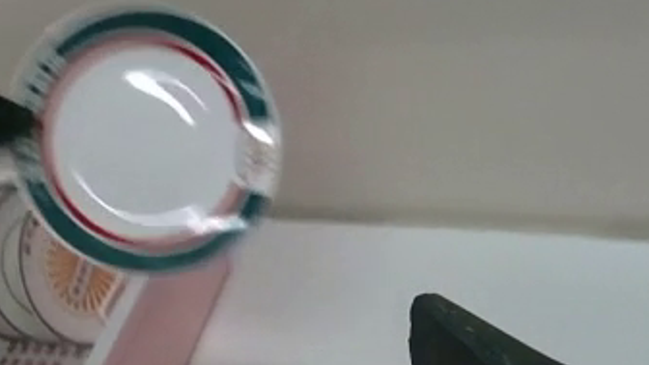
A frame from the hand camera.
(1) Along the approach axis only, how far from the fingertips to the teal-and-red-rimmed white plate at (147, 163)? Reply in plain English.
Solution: About 259 millimeters along the axis.
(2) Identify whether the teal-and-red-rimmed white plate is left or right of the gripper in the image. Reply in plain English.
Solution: For the teal-and-red-rimmed white plate, it's left.
